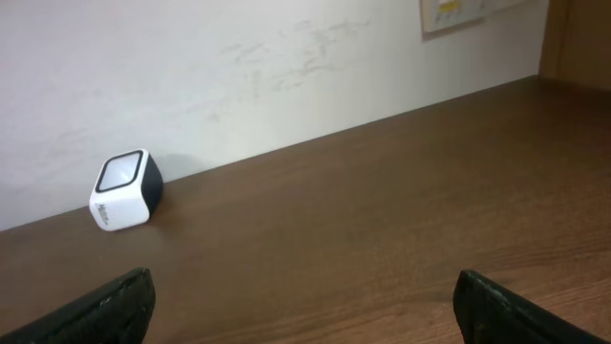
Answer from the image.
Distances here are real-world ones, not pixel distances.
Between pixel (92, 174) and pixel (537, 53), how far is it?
92.5 cm
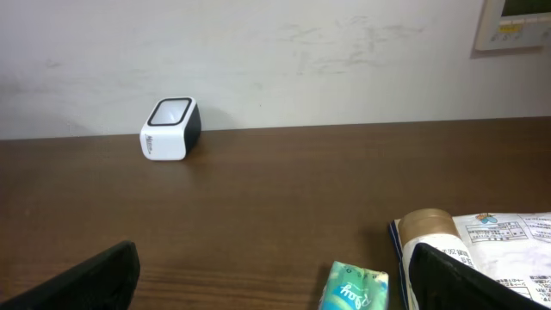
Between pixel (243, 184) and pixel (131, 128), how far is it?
39.7 cm
